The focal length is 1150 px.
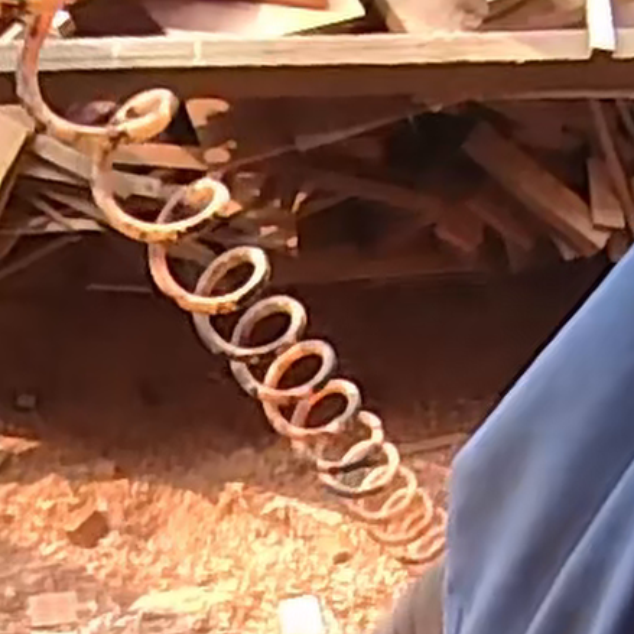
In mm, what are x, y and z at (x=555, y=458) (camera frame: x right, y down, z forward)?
(96, 57, 455)

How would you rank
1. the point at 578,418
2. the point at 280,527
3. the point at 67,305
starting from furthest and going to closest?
the point at 67,305 > the point at 280,527 > the point at 578,418

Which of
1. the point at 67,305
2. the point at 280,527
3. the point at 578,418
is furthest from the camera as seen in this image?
the point at 67,305

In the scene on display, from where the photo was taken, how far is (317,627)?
1.37 m

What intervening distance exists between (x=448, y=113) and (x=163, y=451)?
0.58 metres

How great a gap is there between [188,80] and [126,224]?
819mm

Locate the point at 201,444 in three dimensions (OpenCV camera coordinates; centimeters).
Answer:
(-15.7, 17.4, 156.6)

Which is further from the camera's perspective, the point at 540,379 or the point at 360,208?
the point at 360,208

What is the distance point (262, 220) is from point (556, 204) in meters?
0.39

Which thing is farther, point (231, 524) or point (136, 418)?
point (136, 418)

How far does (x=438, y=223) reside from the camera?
1.51 metres

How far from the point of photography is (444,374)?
1.63 meters

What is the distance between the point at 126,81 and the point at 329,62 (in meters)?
0.23

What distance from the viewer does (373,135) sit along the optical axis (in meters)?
1.45

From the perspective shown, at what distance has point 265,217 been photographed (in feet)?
4.80

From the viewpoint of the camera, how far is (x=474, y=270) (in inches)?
61.46

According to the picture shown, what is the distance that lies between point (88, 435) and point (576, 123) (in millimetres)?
791

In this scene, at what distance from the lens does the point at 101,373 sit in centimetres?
163.0

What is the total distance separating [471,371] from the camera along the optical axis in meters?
1.64

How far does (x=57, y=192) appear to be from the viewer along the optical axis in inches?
55.89

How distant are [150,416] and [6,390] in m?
0.20

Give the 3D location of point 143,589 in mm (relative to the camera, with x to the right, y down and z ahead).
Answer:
(-216, 339, 1419)
